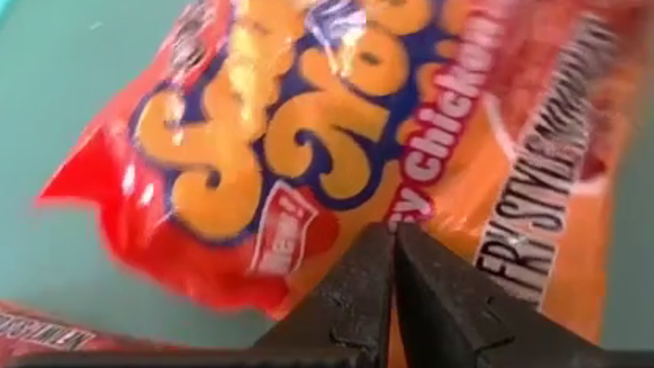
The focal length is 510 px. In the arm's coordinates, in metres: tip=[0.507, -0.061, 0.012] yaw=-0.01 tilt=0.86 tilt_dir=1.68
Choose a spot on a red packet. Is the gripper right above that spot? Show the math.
Red packet: at (357, 74)
Spot straight below the gripper: (392, 245)
Error right in the picture ≈ -0.003 m
Error up in the picture ≈ 0.027 m
Picture right, in the arm's axes = (cos(yaw), sin(yaw)) = (cos(-0.01), sin(-0.01)) = (1.000, -0.010)
Picture up, in the arm's axes = (-sin(yaw), cos(yaw)) = (0.010, 1.000)
Move = error right × picture right + error up × picture up = -0.003 × (1.000, -0.010) + 0.027 × (0.010, 1.000) = (-0.003, 0.027) m
Goal = tip + move = (0.507, -0.061) + (-0.003, 0.027) = (0.504, -0.034) m
Distance to move = √((-0.003)² + 0.027²) = 0.027 m
Lined up (within 0.02 m)? 0.027 ≥ 0.02, so no
